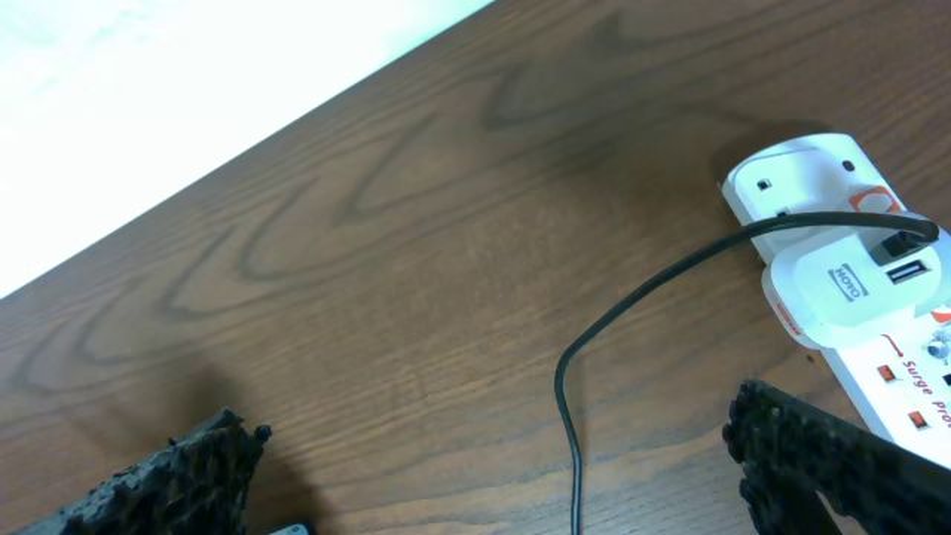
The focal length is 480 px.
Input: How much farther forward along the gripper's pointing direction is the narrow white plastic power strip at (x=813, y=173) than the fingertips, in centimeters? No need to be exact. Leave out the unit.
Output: 18
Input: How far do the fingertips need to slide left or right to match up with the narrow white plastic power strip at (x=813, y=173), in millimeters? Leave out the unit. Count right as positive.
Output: +178
